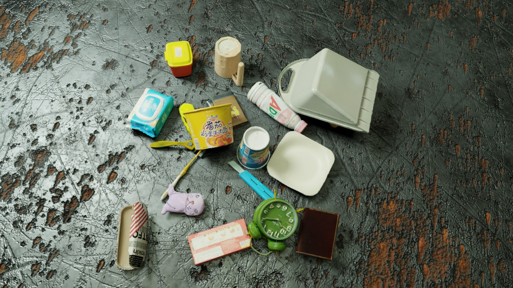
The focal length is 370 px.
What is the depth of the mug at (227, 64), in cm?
113.0
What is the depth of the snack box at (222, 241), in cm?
94.3
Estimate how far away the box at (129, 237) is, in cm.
91.6
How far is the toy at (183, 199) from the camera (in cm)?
97.1
